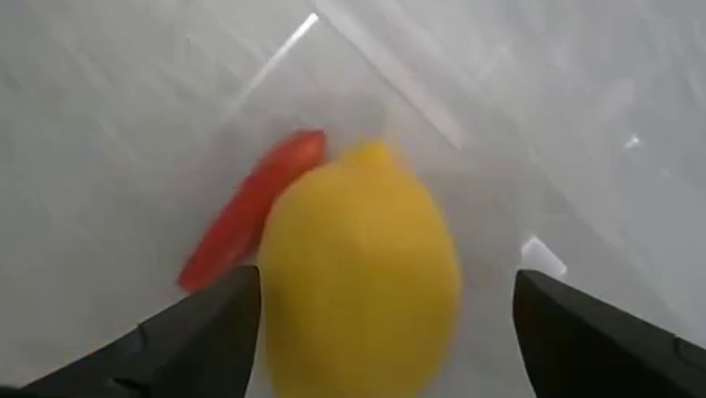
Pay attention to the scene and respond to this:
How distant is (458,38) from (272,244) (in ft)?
0.254

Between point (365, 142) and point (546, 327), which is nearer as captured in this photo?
point (546, 327)

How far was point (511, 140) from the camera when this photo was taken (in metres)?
0.147

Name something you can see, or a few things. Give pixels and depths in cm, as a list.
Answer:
- lemon (357, 282): 10.5 cm

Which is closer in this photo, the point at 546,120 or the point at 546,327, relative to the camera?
the point at 546,327

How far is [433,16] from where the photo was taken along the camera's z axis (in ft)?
0.464

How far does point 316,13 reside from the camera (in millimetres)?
140

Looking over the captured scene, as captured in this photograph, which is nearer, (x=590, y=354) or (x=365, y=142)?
(x=590, y=354)

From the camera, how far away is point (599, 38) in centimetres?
14.5

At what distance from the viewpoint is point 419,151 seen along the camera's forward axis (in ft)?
0.478

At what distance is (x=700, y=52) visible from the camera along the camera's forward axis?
0.147 meters

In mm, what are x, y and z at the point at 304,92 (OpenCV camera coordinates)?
(-14, -30, 142)

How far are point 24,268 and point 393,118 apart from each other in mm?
114

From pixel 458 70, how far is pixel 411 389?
86 millimetres

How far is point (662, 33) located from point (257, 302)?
0.441 feet

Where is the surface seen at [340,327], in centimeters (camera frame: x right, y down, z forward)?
(-0.3, 2.7, 10.7)

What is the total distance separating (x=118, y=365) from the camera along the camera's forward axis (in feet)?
0.203

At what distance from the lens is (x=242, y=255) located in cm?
14.1
